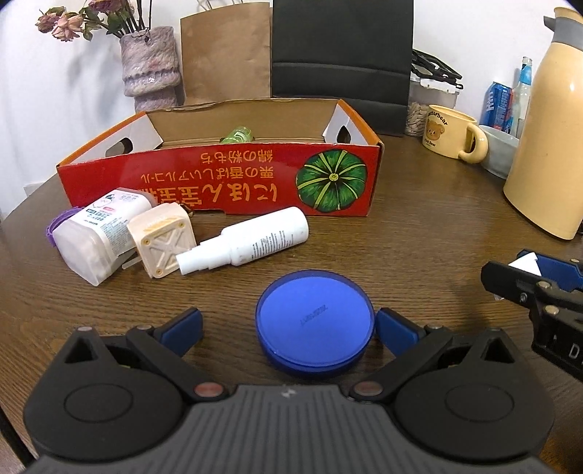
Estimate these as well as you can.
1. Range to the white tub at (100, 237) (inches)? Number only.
6.4
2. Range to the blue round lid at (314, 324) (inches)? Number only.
5.6
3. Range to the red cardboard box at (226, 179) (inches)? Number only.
8.8
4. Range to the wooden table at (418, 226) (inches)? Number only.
9.4
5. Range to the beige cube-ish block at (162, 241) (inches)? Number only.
6.9
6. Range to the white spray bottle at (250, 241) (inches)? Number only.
7.3
